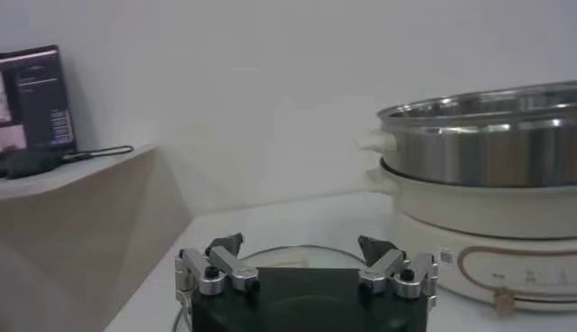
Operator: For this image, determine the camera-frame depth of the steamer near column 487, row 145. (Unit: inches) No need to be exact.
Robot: Approximately 12 in
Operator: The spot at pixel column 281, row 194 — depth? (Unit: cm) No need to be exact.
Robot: Approximately 78 cm
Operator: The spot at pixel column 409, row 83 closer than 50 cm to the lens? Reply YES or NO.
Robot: NO
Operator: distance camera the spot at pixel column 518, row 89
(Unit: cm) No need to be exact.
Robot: Approximately 47 cm
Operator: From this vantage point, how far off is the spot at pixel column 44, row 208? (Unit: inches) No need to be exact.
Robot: Approximately 32 in
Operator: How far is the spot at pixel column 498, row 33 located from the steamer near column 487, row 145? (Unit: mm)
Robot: Approximately 539 mm
